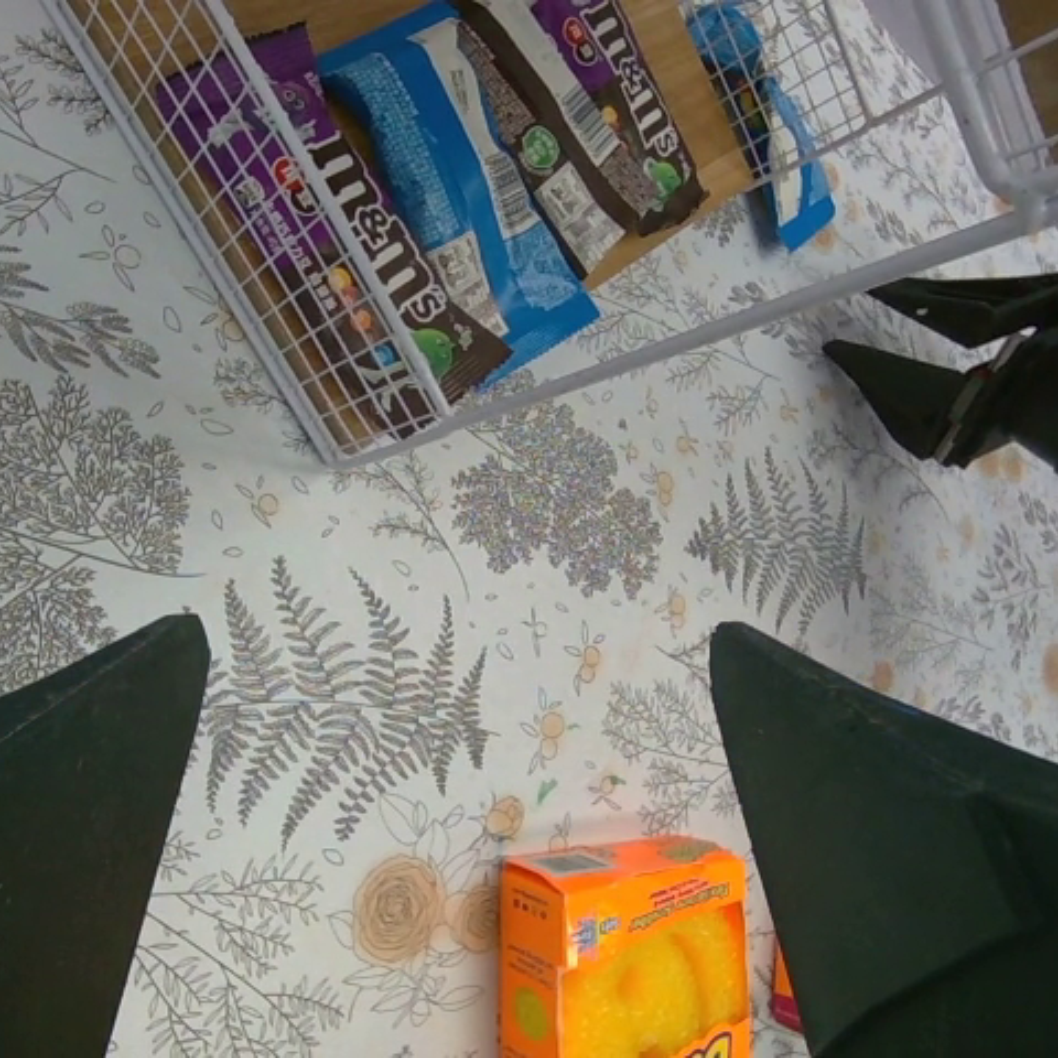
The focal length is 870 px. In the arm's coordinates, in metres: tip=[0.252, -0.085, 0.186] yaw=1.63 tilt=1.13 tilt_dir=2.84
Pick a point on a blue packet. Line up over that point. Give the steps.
Blue packet: at (408, 82)
Going straight down, the gripper lands at: (161, 646)
Gap right in the picture: about 0.063 m
Gap up in the picture: about 0.200 m
Picture right, in the arm's axes = (cos(yaw), sin(yaw)) = (cos(1.63), sin(1.63)) = (-0.059, 0.998)
Picture up, in the arm's axes = (-sin(yaw), cos(yaw)) = (-0.998, -0.059)
Move = gap right * picture right + gap up * picture up = 0.063 * (-0.059, 0.998) + 0.200 * (-0.998, -0.059) = (-0.203, 0.051) m
Target = tip + move = (0.252, -0.085) + (-0.203, 0.051) = (0.049, -0.034) m
Distance to move = sqrt((-0.203)^2 + 0.051^2) = 0.209 m
Lined up to begin with (within 0.02 m)? 0.209 >= 0.02, so no
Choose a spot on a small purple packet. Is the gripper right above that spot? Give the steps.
Small purple packet: at (228, 142)
Going straight down, the gripper lands at: (161, 646)
Gap right in the picture: about 0.001 m
Gap up in the picture: about 0.157 m
Picture right, in the arm's axes = (cos(yaw), sin(yaw)) = (cos(1.63), sin(1.63)) = (-0.059, 0.998)
Picture up, in the arm's axes = (-sin(yaw), cos(yaw)) = (-0.998, -0.059)
Move = gap right * picture right + gap up * picture up = 0.001 * (-0.059, 0.998) + 0.157 * (-0.998, -0.059) = (-0.157, -0.008) m
Target = tip + move = (0.252, -0.085) + (-0.157, -0.008) = (0.095, -0.093) m
Distance to move = sqrt((-0.157)^2 + (-0.008)^2) = 0.157 m
Lined up (within 0.02 m)? 0.157 >= 0.02, so no
